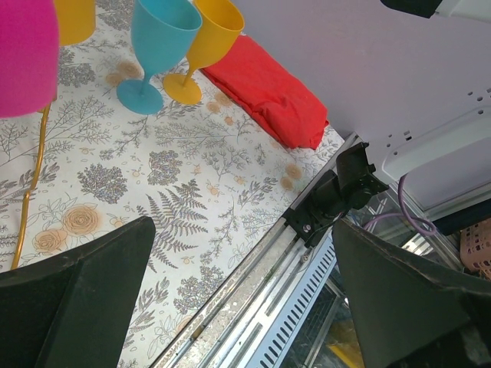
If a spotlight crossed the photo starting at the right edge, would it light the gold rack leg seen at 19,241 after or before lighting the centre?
After
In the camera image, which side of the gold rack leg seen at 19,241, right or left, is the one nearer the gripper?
Right
